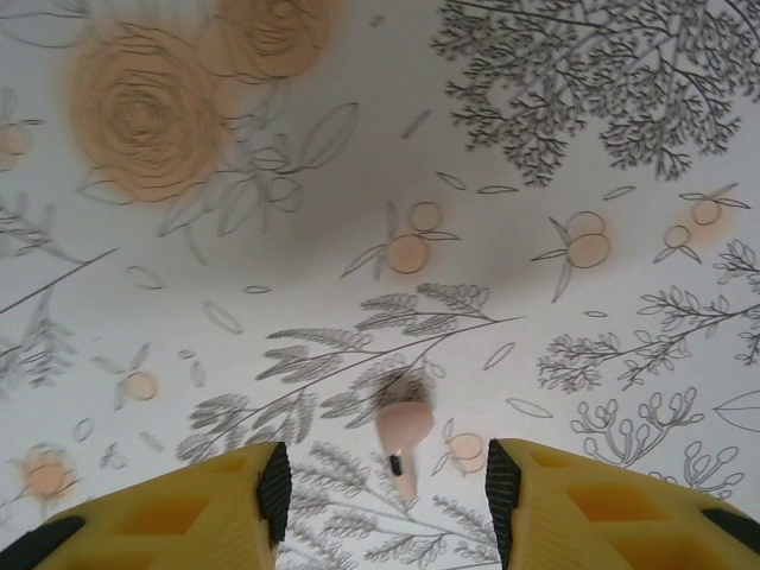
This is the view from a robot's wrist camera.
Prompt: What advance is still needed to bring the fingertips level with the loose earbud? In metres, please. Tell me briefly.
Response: 0.031 m.

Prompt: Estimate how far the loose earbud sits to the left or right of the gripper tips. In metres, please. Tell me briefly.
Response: Roughly 0.005 m to the right.

